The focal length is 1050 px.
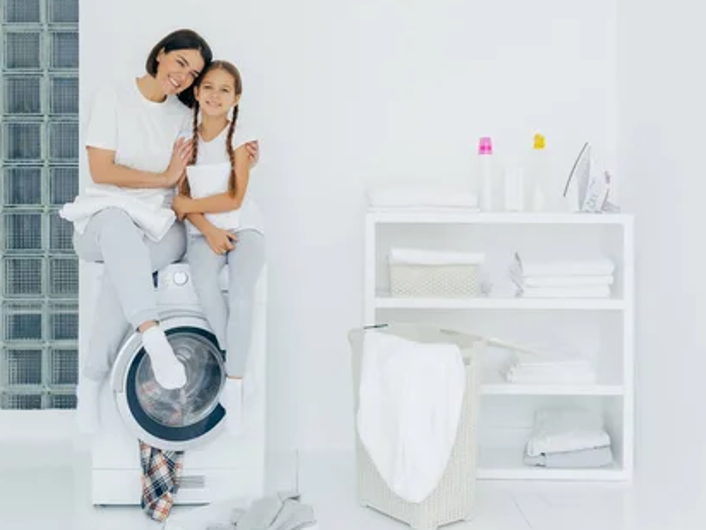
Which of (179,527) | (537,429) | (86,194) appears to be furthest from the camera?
(537,429)

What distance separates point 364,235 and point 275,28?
745 millimetres

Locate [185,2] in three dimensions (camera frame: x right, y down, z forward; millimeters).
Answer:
(-547, -859, 3439)

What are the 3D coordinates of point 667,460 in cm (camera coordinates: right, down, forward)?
(88, 55, 292)

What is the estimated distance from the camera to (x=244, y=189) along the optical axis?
2.89 m

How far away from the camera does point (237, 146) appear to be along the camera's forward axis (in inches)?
116

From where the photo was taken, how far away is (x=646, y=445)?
3.14 meters

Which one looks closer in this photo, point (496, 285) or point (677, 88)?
point (677, 88)

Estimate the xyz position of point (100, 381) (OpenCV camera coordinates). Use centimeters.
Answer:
(-66, 30, 276)

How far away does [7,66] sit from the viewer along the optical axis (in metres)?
3.58

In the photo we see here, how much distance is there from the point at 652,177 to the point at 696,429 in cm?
78

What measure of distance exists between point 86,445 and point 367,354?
51.4 inches

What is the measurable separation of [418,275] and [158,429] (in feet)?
3.02

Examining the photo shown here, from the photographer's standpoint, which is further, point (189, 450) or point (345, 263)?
point (345, 263)

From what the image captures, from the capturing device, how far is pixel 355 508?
112 inches

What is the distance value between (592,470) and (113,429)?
141cm

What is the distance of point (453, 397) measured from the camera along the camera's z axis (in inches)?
101

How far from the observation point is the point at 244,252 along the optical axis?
9.13 feet

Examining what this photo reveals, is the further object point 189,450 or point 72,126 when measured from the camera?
point 72,126

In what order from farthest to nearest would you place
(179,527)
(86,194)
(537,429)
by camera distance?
(537,429) → (86,194) → (179,527)

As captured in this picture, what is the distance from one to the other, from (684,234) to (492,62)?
3.32 feet

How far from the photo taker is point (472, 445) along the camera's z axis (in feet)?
8.92

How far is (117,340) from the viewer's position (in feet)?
9.00
